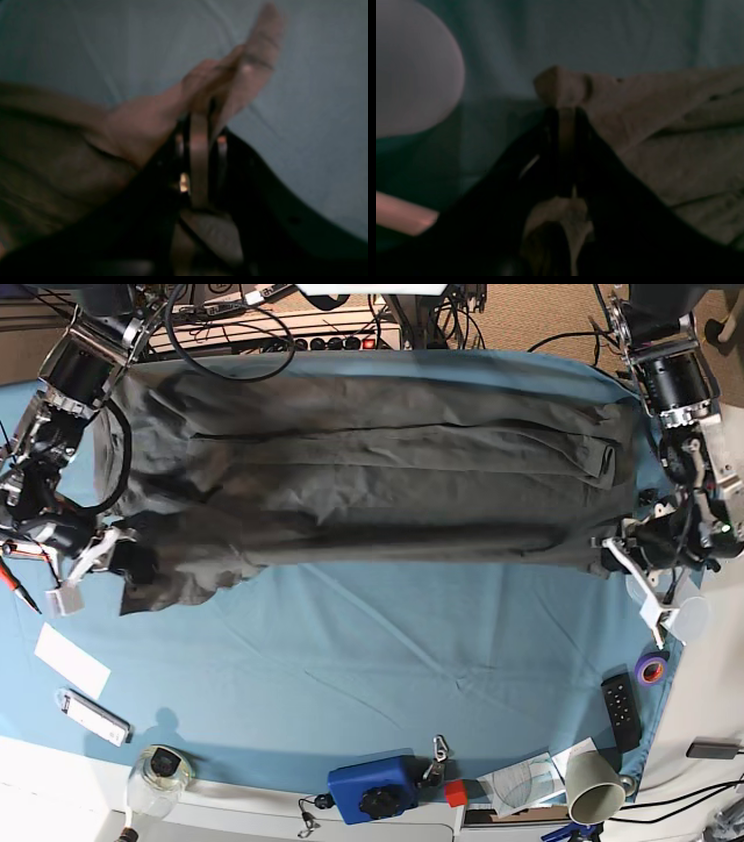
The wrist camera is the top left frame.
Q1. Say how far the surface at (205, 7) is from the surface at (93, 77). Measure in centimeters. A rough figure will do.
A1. about 17 cm

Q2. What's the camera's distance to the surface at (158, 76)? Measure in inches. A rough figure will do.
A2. about 10 in

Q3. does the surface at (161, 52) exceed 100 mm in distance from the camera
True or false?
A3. true

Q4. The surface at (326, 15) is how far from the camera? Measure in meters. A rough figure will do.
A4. about 0.17 m

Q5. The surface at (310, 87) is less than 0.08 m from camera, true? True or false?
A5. false

